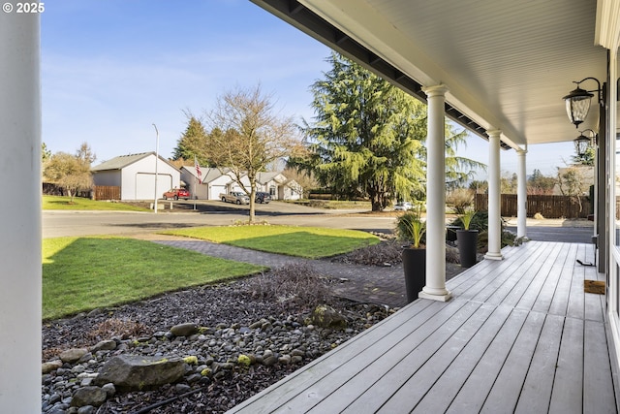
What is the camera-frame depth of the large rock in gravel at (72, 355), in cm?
287.3
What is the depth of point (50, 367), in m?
2.69
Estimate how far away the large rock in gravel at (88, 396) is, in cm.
222.7
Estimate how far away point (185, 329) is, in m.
3.40
